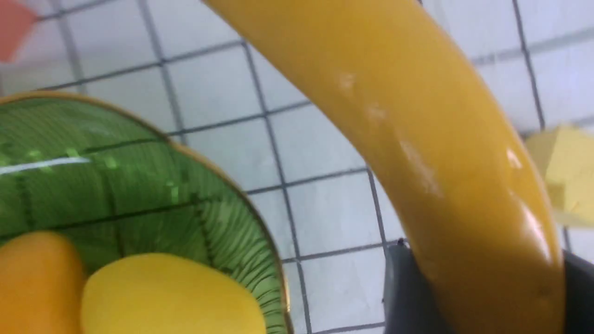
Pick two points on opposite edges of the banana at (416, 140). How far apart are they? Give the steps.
Real span ≈ 2.6 cm
Endpoints: (375, 172), (487, 87)
Span in pixels = √((487 − 375)² + (172 − 87)²) = 141 px
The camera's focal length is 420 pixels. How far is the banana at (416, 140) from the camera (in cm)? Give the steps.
Distance from the camera = focal length × real span / span in pixels = 420 × 2.6 / 141 = 7.7 cm
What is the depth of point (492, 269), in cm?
7.8
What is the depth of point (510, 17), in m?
0.235
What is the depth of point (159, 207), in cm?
24.1
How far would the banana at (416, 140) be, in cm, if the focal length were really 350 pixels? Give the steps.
Distance from the camera = focal length × real span / span in pixels = 350 × 2.6 / 141 = 6.5 cm
